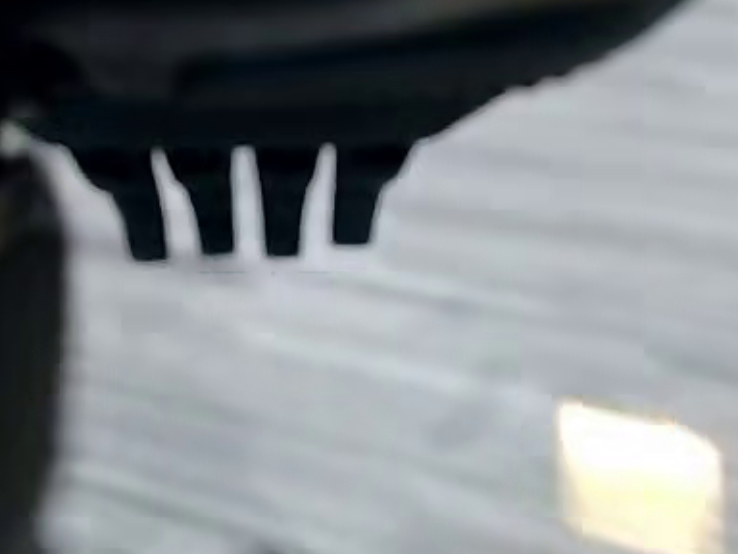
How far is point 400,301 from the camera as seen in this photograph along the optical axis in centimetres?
68.5

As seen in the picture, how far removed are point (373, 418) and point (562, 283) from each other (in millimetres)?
260

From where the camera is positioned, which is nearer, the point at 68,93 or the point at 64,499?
the point at 68,93

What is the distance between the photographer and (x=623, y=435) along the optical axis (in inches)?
24.84

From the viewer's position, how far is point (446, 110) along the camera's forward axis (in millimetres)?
73

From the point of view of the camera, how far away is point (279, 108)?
2.45 inches

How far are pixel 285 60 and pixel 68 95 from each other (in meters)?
0.022

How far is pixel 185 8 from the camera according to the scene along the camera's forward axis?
0.047 metres

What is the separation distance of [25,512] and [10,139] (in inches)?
2.28

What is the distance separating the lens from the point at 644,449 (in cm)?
62.6

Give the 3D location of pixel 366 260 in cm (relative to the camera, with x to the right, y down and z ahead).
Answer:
(-0.5, -2.0, 70.1)

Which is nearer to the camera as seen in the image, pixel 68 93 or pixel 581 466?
pixel 68 93

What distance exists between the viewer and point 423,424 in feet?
2.086

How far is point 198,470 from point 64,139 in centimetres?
61.9

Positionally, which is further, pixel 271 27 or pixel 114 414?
pixel 114 414

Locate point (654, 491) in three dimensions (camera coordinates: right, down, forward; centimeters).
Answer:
(26.6, 20.3, 61.2)

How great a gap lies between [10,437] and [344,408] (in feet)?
1.907

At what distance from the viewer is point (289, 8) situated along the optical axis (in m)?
0.049

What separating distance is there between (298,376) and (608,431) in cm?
31.7

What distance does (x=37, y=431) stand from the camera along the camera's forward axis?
0.078 m

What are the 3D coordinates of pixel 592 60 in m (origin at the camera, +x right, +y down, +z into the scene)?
(0.023, -0.023, 0.066)
